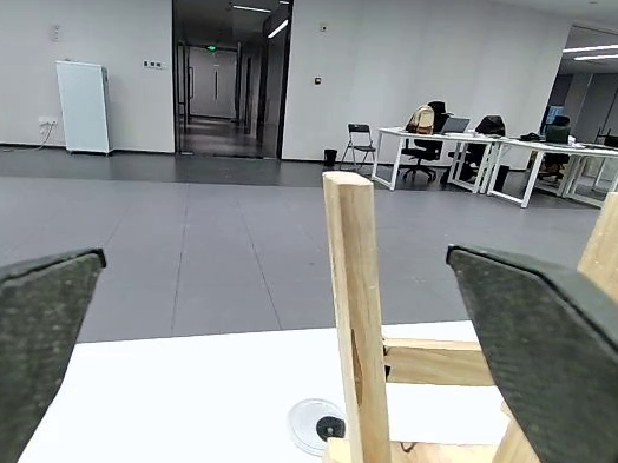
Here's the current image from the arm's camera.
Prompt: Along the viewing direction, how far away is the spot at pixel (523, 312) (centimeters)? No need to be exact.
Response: 7 centimeters

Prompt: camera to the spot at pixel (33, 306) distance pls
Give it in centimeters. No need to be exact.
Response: 7 centimeters

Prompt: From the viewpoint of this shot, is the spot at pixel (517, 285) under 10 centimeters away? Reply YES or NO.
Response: YES

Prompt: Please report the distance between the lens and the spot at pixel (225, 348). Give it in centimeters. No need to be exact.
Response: 42 centimeters

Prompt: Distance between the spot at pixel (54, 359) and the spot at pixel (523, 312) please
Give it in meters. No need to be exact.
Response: 0.10 meters

